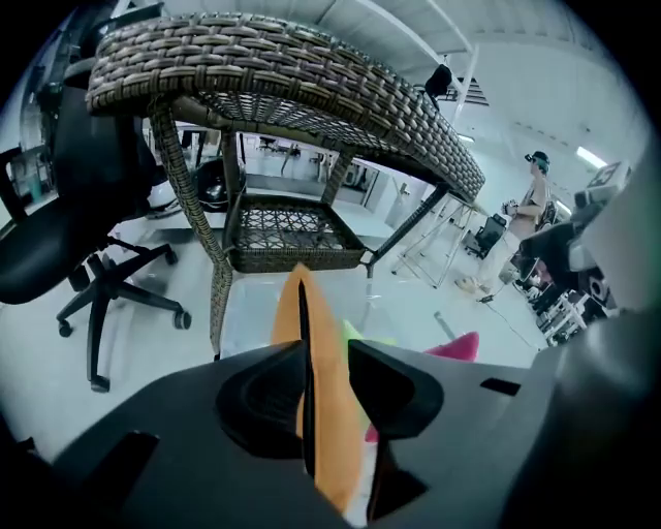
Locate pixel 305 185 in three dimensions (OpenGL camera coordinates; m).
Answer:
(-0.185, 0.726, -1.313)

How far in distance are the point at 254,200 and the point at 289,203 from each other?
14.0 centimetres

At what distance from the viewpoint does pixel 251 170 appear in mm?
1147

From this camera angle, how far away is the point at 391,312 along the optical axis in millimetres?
788

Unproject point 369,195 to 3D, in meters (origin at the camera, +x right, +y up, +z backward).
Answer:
(0.461, 0.742, -1.541)

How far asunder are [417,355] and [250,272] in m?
0.35

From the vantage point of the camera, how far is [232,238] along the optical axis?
0.34m

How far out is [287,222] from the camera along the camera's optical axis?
0.51m

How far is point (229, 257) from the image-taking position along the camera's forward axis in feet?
1.00

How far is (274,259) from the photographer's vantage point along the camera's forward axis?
340 millimetres

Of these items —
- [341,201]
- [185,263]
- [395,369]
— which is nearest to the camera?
[395,369]

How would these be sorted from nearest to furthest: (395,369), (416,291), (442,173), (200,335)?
1. (395,369)
2. (442,173)
3. (200,335)
4. (416,291)

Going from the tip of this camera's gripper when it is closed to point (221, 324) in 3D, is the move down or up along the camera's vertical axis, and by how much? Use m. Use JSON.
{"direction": "down", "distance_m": 0.083}

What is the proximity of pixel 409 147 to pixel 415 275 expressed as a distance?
4.009 ft

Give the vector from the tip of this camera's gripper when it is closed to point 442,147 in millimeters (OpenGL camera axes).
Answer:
(140, 204, -32)

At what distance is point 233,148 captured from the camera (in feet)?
1.39

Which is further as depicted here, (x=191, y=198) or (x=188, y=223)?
(x=188, y=223)

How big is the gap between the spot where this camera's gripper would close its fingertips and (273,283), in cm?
29.9

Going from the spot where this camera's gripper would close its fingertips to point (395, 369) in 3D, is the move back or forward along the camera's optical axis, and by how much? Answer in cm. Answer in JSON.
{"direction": "back", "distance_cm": 5.2}

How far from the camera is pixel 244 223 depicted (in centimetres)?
43.8

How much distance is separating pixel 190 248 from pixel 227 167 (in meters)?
0.50

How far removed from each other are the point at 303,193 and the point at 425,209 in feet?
4.08

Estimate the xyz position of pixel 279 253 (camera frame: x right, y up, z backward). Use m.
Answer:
(-0.103, 0.027, -0.337)

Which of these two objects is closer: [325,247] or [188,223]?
[325,247]

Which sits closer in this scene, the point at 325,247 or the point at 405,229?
the point at 405,229

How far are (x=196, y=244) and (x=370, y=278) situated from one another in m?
0.89

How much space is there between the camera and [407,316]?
79.5 cm
